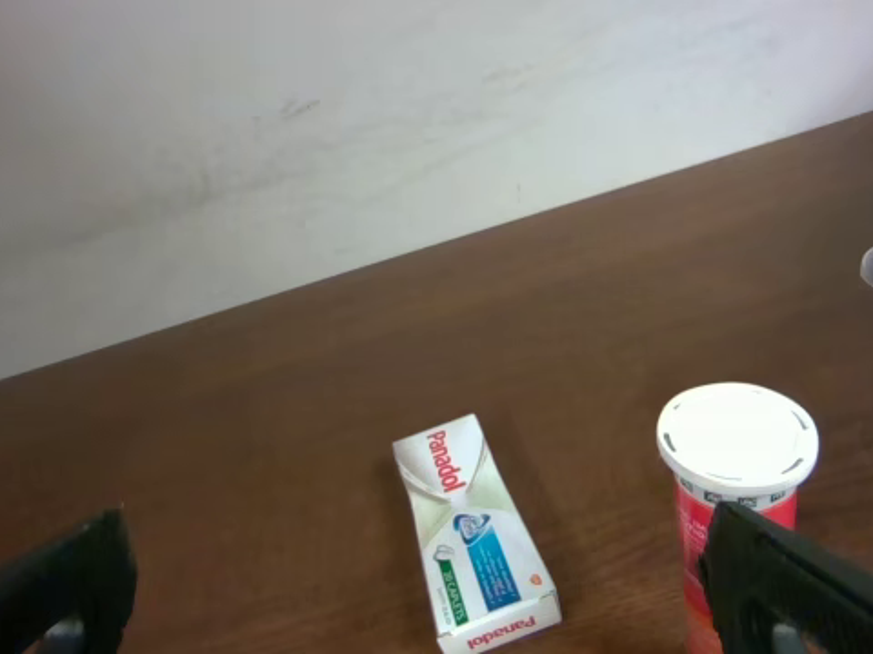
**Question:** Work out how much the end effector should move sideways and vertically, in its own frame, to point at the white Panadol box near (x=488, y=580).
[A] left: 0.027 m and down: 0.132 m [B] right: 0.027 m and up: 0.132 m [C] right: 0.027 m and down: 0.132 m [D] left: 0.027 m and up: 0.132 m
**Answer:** [C] right: 0.027 m and down: 0.132 m

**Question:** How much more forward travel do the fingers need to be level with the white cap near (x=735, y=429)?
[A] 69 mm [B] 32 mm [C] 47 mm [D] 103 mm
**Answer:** [C] 47 mm

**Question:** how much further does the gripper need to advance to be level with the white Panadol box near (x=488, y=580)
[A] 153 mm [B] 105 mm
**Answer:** [B] 105 mm

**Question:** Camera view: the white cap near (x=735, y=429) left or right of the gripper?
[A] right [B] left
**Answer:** [A] right

